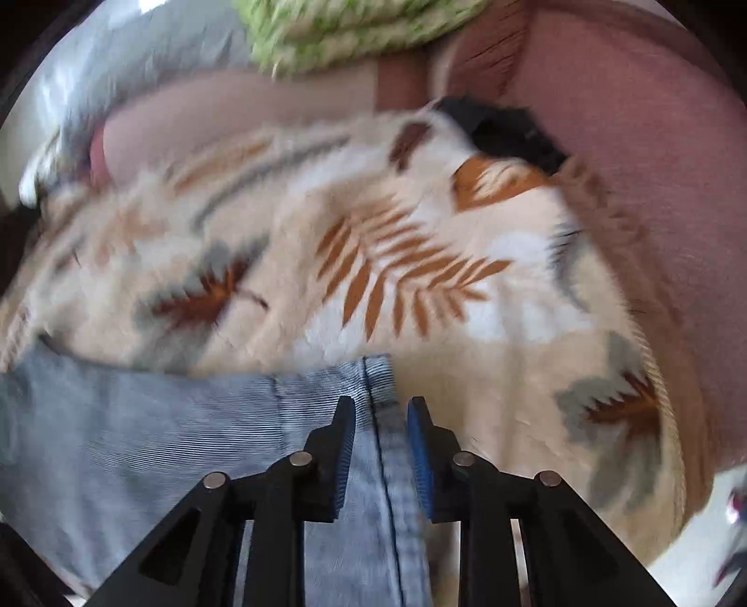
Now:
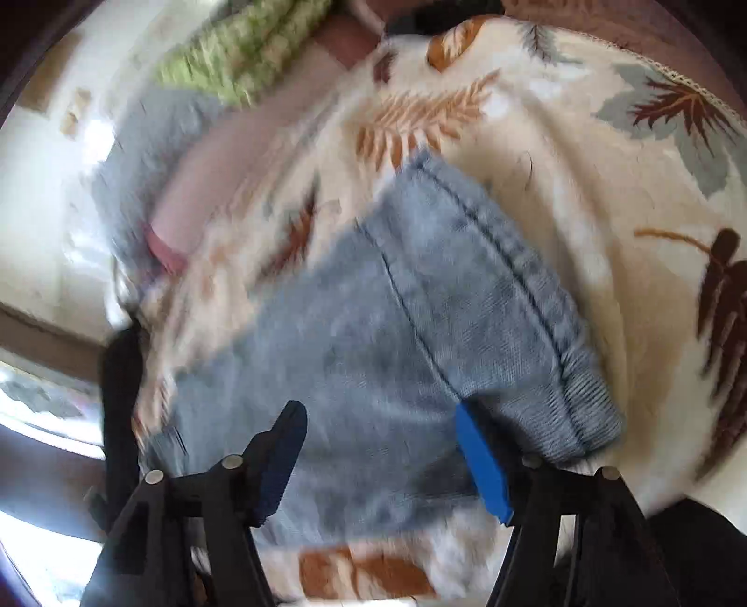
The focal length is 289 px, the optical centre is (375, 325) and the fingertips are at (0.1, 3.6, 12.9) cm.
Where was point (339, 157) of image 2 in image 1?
[299, 237]
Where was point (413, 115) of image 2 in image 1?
[399, 253]
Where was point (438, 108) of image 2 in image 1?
[427, 267]
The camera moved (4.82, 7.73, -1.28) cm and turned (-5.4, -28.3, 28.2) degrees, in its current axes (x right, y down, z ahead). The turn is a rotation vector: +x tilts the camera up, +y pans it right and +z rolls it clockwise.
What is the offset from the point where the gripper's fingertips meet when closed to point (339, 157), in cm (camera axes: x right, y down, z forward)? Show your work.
In image 1: (299, 237)
Lens distortion: too large to triangulate
Depth by eye ~ 23.2 cm
Right of the camera ~ -3.3 cm
Down from the camera ~ -15.6 cm
Offset = (right, down, depth) - fingertips = (-3.3, -15.6, 23.2) - (0.1, 3.6, 12.9) = (-3.4, -19.2, 10.3) cm
Between the fingers? no
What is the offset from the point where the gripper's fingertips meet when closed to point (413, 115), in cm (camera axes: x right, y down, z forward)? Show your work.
In image 1: (399, 253)
Lens distortion: too large to triangulate
Depth by eye ~ 19.6 cm
Right of the camera ~ 3.3 cm
Down from the camera ~ -18.0 cm
Offset = (right, down, depth) - fingertips = (3.3, -18.0, 19.6) - (0.1, 3.6, 12.9) = (3.2, -21.6, 6.7) cm
Between the fingers? no
